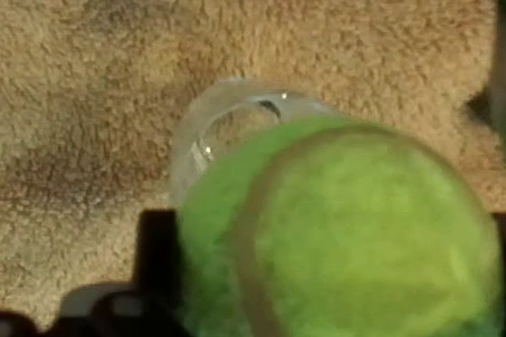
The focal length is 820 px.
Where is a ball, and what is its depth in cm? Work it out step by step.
Location: (363, 300)
Opposite edges: (176, 215), (501, 335)
Span in the image = sqrt((501 - 176)^2 + (335 - 215)^2) = 346 px
Real span ≈ 6.0 cm
Depth = focal length * real span / span in the image = 820 * 6.0 / 346 = 14.2 cm
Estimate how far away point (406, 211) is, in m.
0.139
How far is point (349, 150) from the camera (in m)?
0.147
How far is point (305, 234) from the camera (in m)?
0.138
